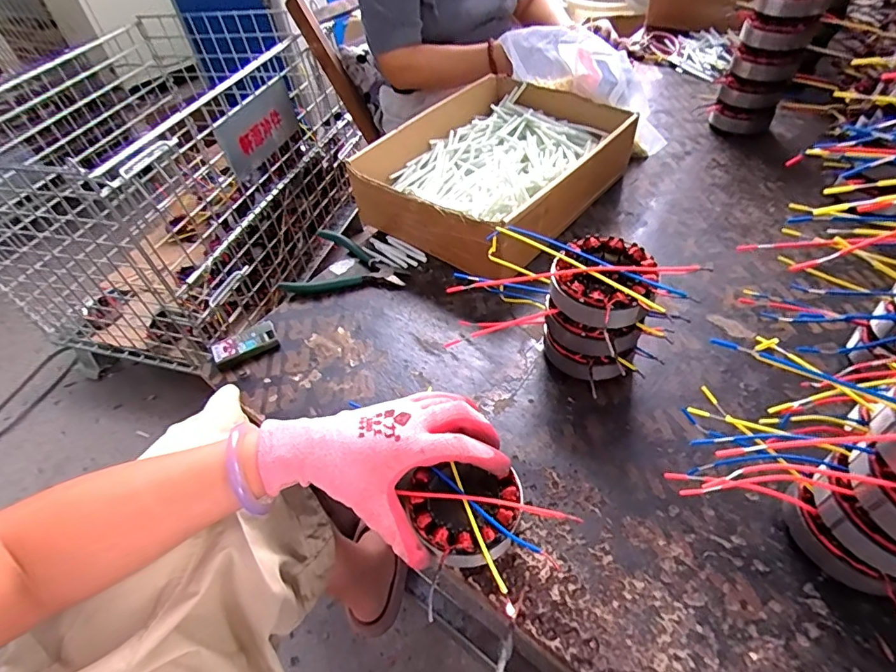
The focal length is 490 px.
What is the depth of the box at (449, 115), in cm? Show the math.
Edges: (397, 238), (614, 107)
Physical size ≈ 34.4 cm
Size in pixels = √((614 - 397)² + (238 - 107)²) = 253 px
Depth = focal length · physical size / size in pixels = 490 · 34.4 / 253 = 66.6 cm
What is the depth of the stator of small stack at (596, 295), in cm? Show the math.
Edges: (551, 278), (657, 278)
Physical size ≈ 9.1 cm
Size in pixels = 657 - 551 = 106 px
Depth = focal length · physical size / size in pixels = 490 · 9.1 / 106 = 42.1 cm
